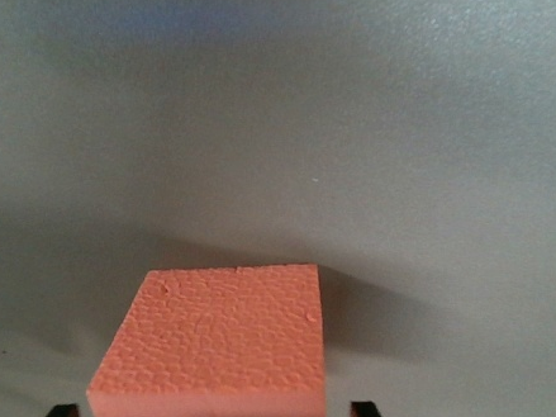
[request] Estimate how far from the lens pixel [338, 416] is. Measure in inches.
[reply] 7.9
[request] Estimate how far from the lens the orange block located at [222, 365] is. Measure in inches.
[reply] 5.0
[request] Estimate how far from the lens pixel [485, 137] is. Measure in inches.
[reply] 6.0
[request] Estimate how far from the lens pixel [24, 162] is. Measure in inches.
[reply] 6.4
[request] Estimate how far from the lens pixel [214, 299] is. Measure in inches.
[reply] 6.1
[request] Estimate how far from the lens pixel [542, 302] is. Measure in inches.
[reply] 6.8
